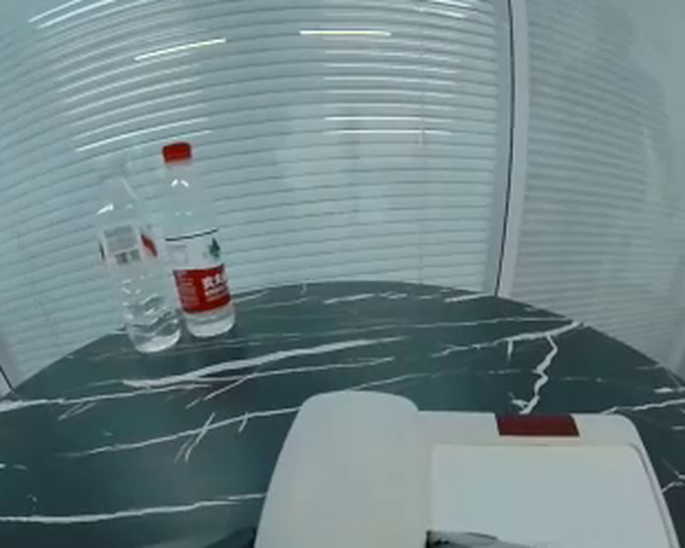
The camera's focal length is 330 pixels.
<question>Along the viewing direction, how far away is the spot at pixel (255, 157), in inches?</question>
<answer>Its depth is about 21.6 in.</answer>
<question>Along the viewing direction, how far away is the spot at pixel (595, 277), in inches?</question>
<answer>The camera is 28.1 in from the spot at pixel (595, 277).</answer>
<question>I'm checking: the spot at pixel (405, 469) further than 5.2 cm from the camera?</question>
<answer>Yes</answer>
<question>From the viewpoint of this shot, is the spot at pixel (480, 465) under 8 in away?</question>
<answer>Yes</answer>
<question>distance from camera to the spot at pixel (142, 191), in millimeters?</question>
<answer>It's about 524 mm away.</answer>
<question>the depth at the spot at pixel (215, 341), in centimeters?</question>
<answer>38.0 cm, roughly.</answer>
